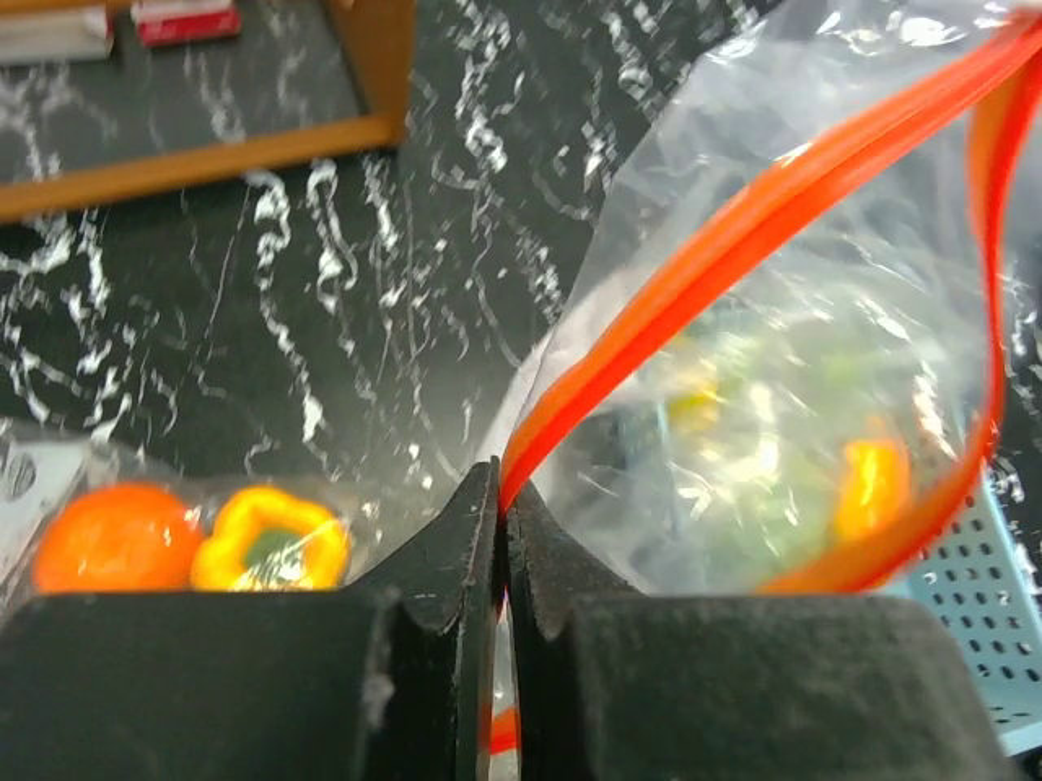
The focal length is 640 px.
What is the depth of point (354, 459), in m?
0.404
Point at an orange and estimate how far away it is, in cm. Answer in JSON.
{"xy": [127, 536], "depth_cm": 29.7}
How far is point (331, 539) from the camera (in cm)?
31.7
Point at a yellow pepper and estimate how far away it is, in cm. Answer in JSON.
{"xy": [258, 511], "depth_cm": 31.1}
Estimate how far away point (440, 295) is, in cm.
45.1
